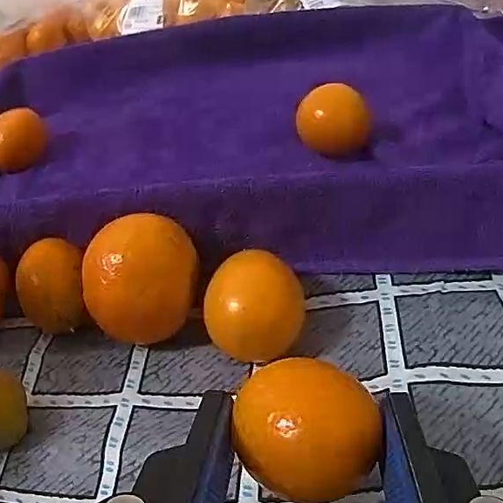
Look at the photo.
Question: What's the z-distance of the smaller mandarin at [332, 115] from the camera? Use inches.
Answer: 9.0in

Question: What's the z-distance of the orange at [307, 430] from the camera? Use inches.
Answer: 4.0in

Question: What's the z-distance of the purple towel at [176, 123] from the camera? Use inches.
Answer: 11.5in

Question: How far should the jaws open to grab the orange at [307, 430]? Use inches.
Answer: 1.2in

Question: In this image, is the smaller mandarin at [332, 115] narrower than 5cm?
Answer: yes

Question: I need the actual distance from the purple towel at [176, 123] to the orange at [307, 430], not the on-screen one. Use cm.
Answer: 23.4cm

